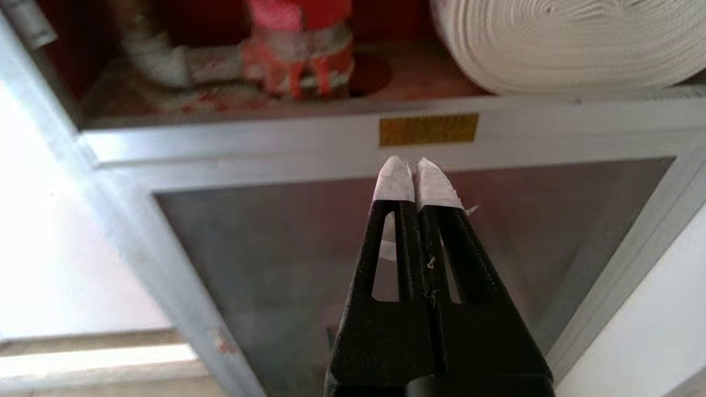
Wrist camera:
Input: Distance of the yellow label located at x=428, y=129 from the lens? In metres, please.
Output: About 0.383m from the camera.
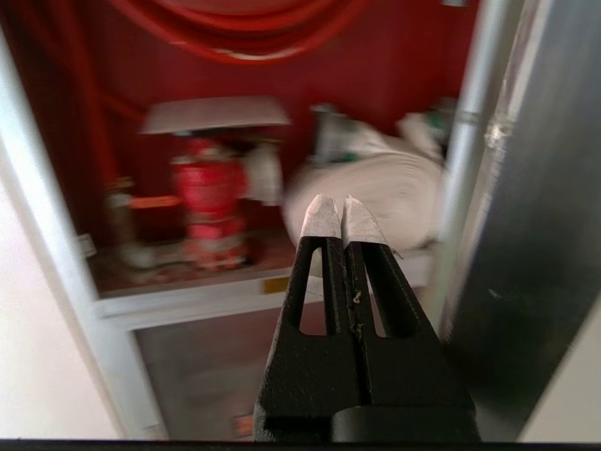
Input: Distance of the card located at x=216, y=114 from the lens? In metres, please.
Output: About 0.593m from the camera.
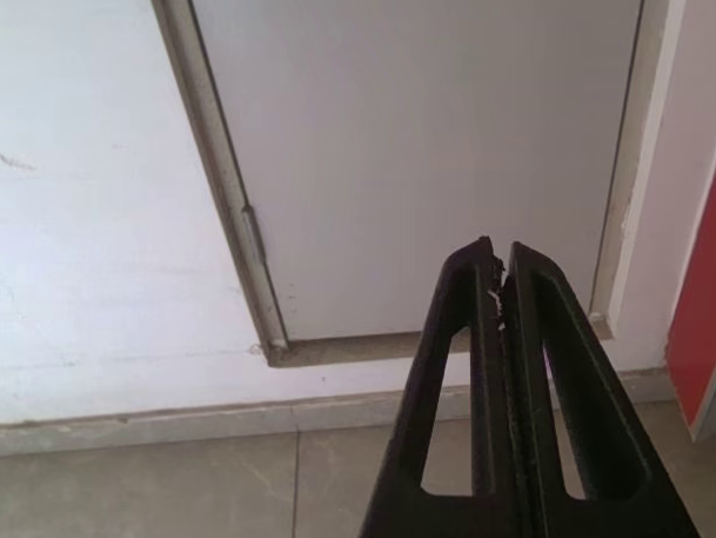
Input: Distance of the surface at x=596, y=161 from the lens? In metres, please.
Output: About 1.015m from the camera.
